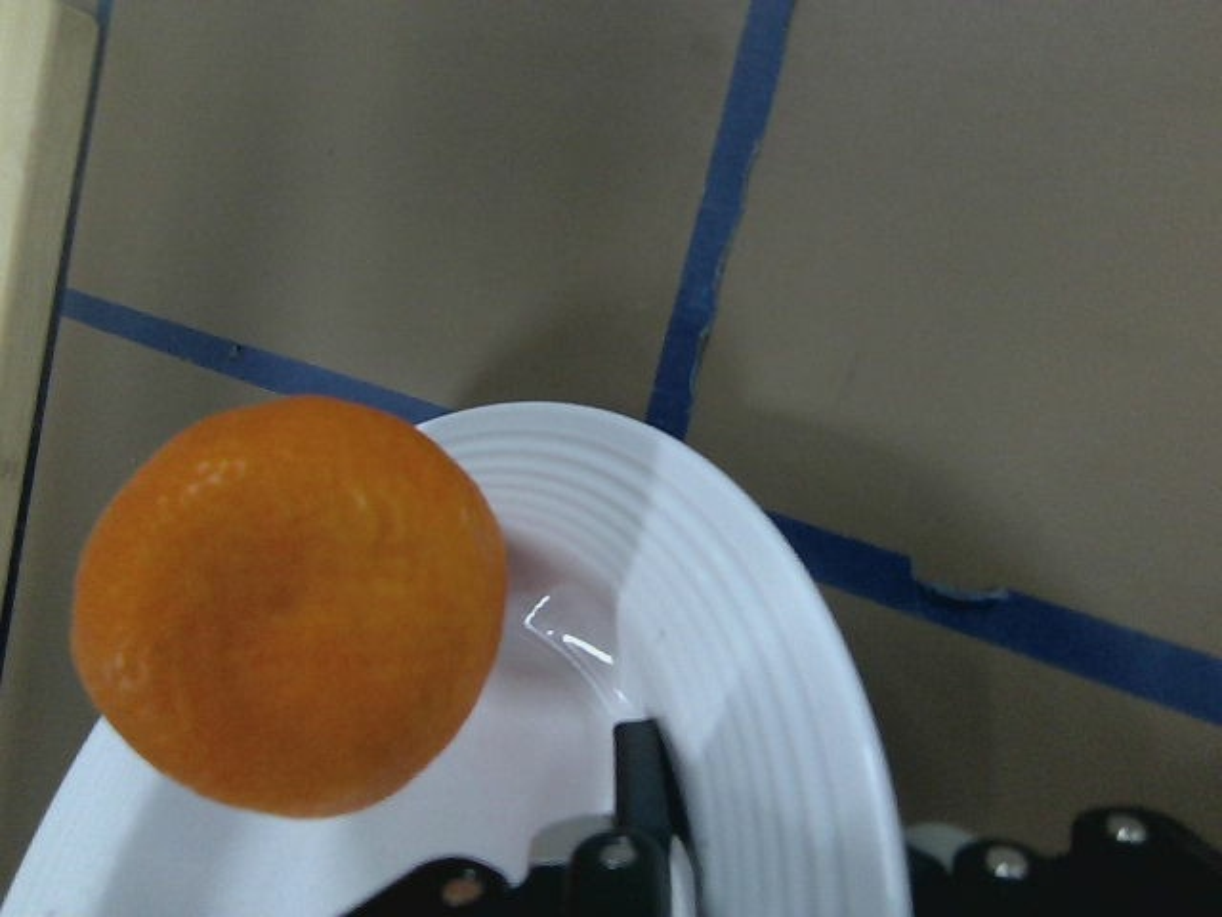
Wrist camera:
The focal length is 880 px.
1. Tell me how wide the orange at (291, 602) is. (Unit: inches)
It measures about 2.5 in.
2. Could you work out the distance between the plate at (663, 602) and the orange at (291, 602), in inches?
About 2.2 in.
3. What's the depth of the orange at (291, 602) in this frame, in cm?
The camera is 13.0 cm from the orange at (291, 602).
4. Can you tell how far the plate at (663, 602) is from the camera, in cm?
Somewhere near 14.3 cm.
